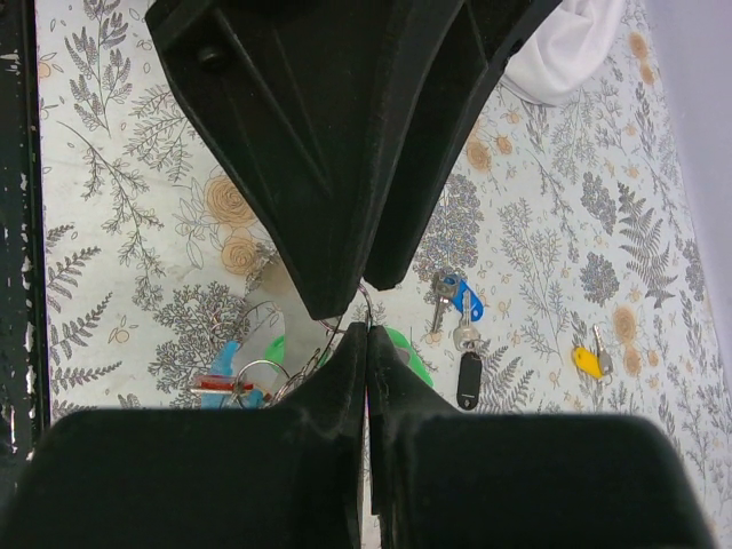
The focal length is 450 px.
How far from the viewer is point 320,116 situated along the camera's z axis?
0.101 m

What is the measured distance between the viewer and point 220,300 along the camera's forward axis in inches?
11.83

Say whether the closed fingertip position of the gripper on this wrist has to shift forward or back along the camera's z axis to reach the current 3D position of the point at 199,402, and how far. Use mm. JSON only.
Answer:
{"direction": "forward", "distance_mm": 135}

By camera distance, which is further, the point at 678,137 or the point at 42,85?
the point at 678,137

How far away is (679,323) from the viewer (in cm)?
53.1

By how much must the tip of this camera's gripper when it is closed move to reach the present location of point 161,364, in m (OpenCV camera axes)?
(-0.130, 0.034, 0.129)

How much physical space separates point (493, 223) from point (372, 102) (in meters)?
0.351

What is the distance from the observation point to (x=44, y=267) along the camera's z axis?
25.9cm

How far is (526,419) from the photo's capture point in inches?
1.34

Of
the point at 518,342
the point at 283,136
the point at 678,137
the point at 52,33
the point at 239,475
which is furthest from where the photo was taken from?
the point at 678,137

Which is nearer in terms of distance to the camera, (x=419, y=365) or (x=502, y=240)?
(x=419, y=365)

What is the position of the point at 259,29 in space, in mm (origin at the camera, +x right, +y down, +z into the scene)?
(-24, -55, 98)

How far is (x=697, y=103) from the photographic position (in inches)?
23.17

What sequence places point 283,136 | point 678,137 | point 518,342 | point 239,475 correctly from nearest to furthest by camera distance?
1. point 239,475
2. point 283,136
3. point 518,342
4. point 678,137

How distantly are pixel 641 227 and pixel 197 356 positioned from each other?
507mm

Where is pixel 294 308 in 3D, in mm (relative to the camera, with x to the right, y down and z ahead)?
(-54, 21, 322)

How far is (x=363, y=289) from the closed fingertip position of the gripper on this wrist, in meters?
0.196

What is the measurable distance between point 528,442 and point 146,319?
28.9 centimetres

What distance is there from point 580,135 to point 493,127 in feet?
0.429

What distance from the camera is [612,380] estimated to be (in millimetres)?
461

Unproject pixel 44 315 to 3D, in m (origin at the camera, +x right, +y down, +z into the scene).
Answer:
(-0.188, 0.020, 0.256)

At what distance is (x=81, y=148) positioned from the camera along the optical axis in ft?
0.911

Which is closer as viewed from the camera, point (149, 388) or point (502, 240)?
point (149, 388)

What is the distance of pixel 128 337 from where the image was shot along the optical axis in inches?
10.74

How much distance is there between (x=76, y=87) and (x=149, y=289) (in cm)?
13.7

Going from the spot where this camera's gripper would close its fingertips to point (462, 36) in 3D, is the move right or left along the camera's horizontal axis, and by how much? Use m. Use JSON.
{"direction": "right", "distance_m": 0.025}

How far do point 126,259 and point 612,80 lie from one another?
577 mm
